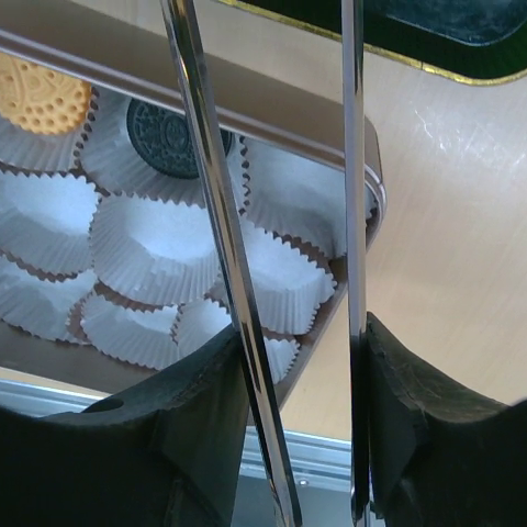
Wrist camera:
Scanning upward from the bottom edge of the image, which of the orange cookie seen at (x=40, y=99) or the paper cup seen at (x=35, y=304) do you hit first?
the paper cup
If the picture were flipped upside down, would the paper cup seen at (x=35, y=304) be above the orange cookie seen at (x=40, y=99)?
yes
